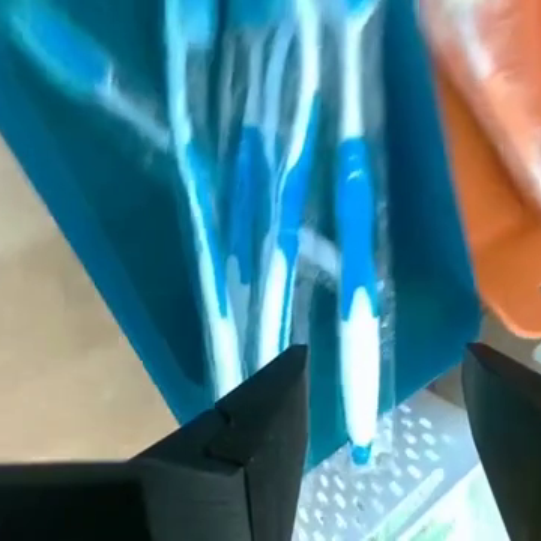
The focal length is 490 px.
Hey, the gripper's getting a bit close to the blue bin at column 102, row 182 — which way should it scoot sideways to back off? right
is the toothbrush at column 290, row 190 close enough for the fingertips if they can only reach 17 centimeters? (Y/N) Y
